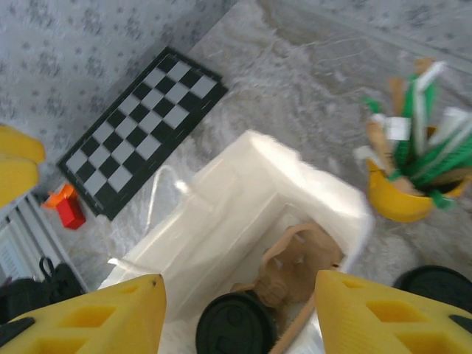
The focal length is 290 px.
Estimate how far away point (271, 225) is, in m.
0.421
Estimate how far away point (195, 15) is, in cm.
69.9
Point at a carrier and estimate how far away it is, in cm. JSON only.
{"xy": [295, 266], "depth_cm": 42.6}
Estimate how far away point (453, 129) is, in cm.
27.1
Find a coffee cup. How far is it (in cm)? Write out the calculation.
Position in the image: (237, 324)
Edge pixels: (198, 322), (273, 322)
Size in the image = 273 − 198 = 75 px
Physical size ≈ 8.1 cm
Distance from the camera = focal length × physical size / size in the image = 290 × 8.1 / 75 = 31.3 cm
